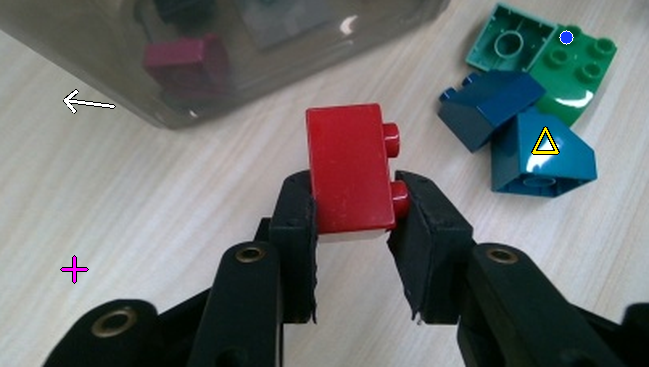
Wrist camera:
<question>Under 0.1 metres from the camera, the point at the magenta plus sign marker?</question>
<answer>nope</answer>
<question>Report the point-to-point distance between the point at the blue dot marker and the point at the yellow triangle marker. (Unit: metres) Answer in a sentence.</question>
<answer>The straight-line distance between the point at the blue dot marker and the point at the yellow triangle marker is 0.065 metres.</answer>
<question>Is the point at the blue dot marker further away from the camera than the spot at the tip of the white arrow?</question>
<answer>nope</answer>
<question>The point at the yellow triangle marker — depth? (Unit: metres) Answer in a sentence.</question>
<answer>The photo places the point at the yellow triangle marker at a depth of 0.152 metres.</answer>
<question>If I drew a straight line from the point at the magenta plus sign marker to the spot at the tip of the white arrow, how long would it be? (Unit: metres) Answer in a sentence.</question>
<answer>The spot at the tip of the white arrow lies at a distance from the point at the magenta plus sign marker of about 0.106 metres.</answer>
